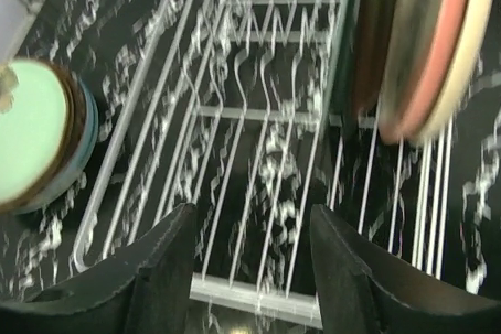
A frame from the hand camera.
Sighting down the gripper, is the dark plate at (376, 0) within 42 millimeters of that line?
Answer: no
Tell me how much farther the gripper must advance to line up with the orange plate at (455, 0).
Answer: 183 millimeters
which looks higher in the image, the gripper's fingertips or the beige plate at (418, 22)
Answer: the beige plate at (418, 22)
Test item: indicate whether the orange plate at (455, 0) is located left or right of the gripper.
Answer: right
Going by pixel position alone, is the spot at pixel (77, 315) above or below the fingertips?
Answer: below
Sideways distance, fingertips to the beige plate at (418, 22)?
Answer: right: 131 millimeters
